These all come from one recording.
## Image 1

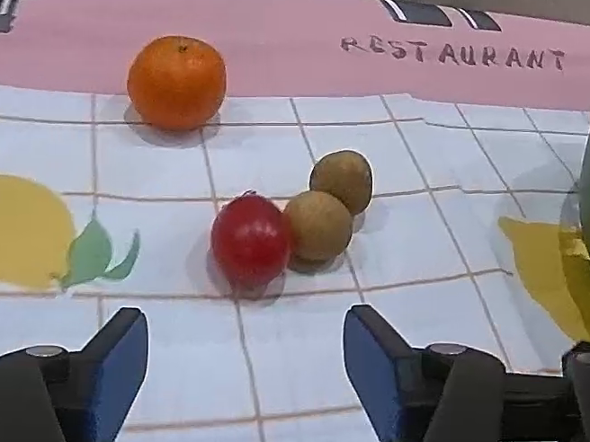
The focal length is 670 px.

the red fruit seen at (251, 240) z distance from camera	23 centimetres.
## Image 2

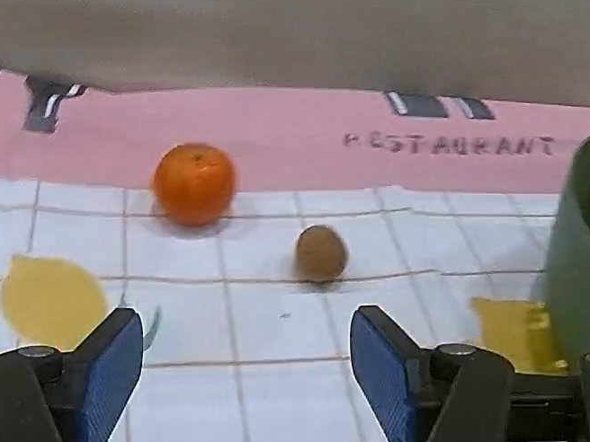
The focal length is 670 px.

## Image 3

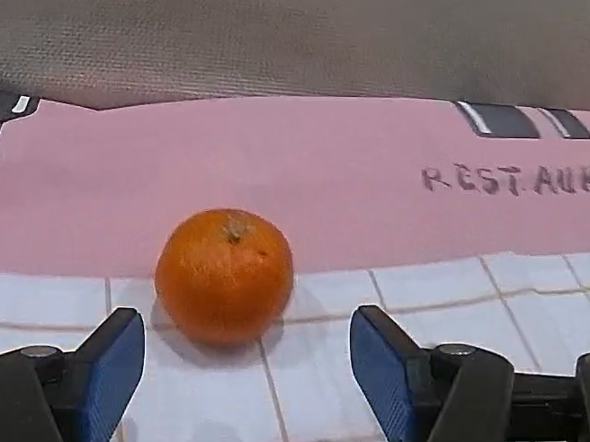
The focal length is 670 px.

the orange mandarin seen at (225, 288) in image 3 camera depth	19 centimetres.
